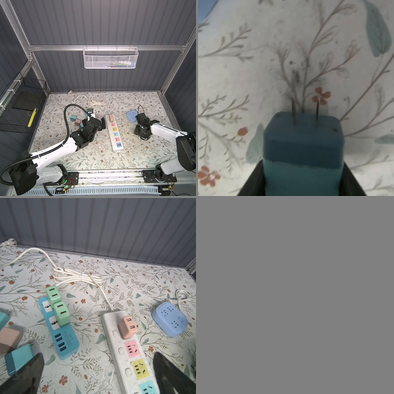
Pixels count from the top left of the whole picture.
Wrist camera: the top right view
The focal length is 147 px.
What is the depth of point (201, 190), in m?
0.12
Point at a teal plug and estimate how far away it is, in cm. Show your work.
Position in the image: (301, 146)
Endpoints: (263, 151), (343, 164)
Size in pixels = √((343 - 263)² + (164 - 151)²) = 81 px
Physical size ≈ 4.0 cm
Depth = focal length · physical size / size in pixels = 147 · 4.0 / 81 = 7.3 cm
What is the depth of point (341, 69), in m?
0.10
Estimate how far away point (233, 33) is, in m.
0.10
